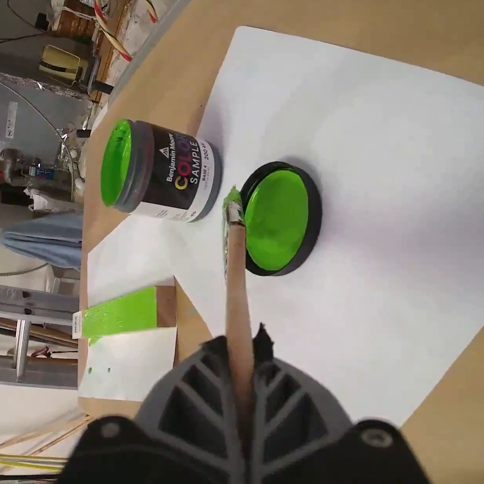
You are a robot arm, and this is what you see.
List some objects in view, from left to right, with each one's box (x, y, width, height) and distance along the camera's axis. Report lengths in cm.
- white paper sheet: [78, 327, 99, 74]; 41.9 cm
- paint sample jar: [100, 119, 121, 103]; 26.8 cm
- paint sample jar: [241, 161, 81, 115]; 23.9 cm

